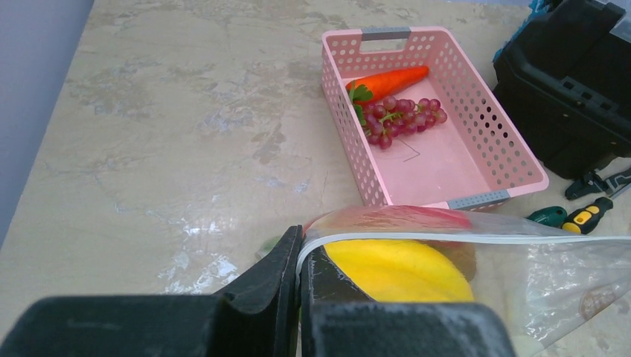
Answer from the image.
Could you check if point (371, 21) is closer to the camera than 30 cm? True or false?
False

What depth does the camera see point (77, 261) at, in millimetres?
341 mm from the camera.

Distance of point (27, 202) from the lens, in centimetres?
The depth is 36.5 cm.

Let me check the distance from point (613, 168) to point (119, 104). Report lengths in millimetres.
I get 763 mm.

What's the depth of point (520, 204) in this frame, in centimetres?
45.5 cm from the camera.

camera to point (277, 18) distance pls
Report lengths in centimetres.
Roughly 59.4 cm from the viewpoint.

